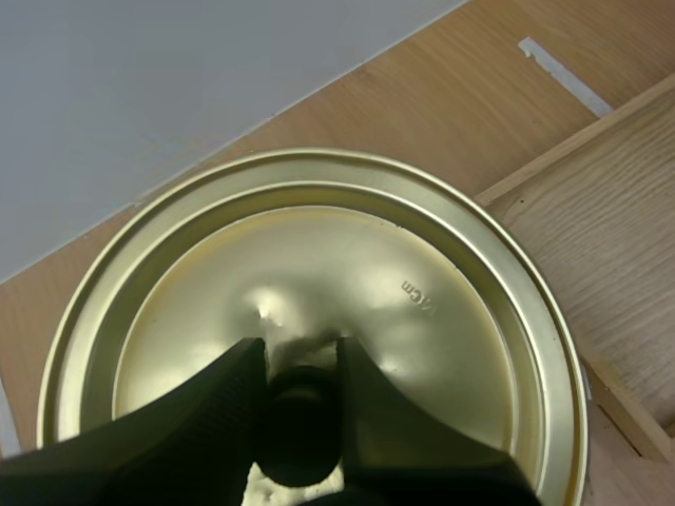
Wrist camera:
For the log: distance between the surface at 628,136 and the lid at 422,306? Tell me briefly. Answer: My estimate is 21.5 centimeters.
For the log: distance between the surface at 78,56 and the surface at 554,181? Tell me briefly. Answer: My estimate is 35.4 centimeters.
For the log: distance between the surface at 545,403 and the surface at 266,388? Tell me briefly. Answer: My estimate is 8.8 centimeters.
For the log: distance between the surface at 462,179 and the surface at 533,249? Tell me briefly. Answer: My estimate is 6.6 centimeters.
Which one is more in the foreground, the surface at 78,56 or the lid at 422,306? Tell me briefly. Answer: The lid at 422,306 is closest.
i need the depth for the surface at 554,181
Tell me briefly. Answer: Estimated at 25.6 centimeters.
